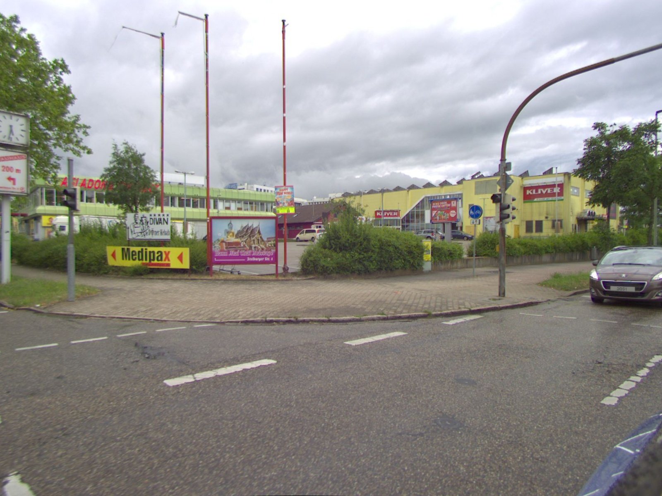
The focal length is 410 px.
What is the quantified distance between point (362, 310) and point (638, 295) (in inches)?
291

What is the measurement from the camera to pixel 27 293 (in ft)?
33.9

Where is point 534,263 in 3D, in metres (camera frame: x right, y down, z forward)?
(12.99, 0.99, 27.43)

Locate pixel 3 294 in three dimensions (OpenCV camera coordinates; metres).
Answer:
(-8.68, 1.21, 10.26)

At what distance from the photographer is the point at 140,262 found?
1422 cm

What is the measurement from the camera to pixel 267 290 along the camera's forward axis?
11919 millimetres

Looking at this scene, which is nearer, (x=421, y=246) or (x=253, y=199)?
(x=421, y=246)

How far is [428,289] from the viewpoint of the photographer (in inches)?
524

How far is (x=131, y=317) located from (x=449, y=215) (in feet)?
162

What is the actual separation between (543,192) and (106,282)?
224ft

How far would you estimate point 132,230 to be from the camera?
15204mm

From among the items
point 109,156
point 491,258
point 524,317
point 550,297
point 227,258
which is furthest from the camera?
point 491,258

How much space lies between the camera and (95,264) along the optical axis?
14.8m

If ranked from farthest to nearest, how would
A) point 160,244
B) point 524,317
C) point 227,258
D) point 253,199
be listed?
point 253,199, point 160,244, point 227,258, point 524,317

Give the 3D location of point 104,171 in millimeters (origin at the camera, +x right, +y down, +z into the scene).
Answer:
(-10156, -3305, 17596)

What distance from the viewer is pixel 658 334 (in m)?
7.63

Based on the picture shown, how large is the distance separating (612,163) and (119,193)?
22819mm

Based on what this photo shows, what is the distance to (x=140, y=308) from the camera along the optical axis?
9.20m

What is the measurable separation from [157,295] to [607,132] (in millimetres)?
21354

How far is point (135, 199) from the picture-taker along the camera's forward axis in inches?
751

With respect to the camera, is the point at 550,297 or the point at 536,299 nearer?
the point at 536,299

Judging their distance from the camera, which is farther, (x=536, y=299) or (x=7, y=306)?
(x=536, y=299)

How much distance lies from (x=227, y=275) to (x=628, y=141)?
1886cm
